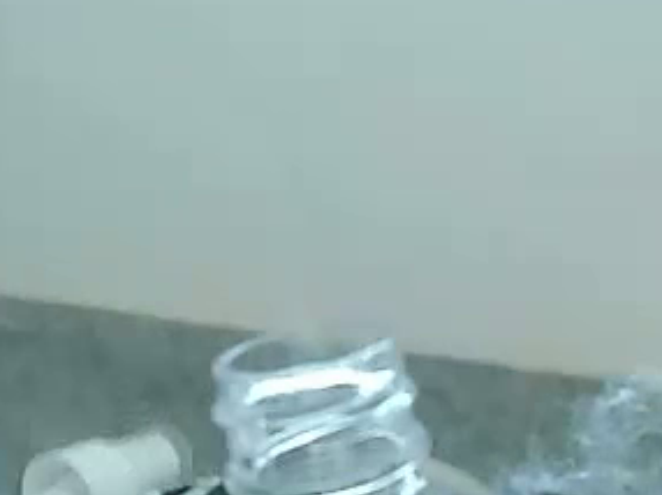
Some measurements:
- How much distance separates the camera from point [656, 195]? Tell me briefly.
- Its depth is about 389 mm.
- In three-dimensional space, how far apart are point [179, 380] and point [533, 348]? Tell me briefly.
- Close to 142 mm.
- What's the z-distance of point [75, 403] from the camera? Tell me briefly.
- The camera is 328 mm from point [75, 403].
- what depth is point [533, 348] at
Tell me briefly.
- Its depth is about 408 mm.
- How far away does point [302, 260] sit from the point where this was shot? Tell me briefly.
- 403 mm, roughly.
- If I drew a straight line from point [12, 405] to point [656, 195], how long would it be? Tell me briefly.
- roughly 239 mm
